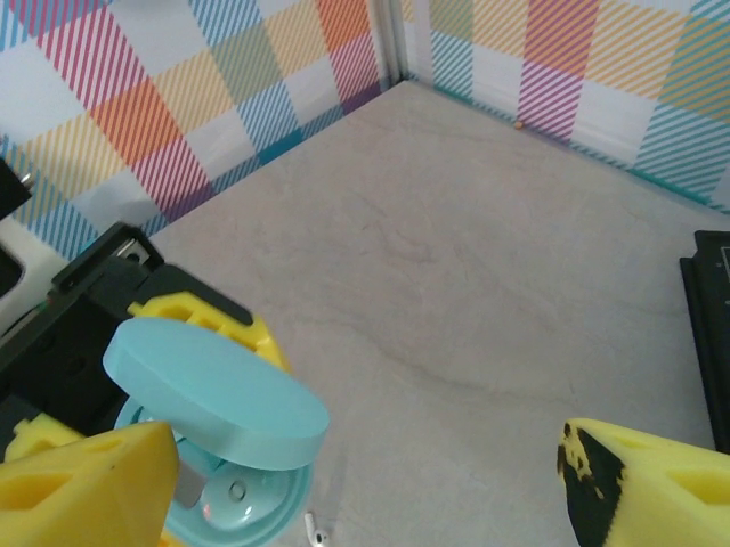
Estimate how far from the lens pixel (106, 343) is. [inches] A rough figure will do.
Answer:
6 in
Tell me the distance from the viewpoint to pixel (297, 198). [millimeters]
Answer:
617 mm
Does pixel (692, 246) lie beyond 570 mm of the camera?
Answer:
no
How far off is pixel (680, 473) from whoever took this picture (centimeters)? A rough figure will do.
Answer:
7 cm
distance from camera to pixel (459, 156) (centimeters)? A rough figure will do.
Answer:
61 cm
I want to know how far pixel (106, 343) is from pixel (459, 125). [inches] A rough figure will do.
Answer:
23 in
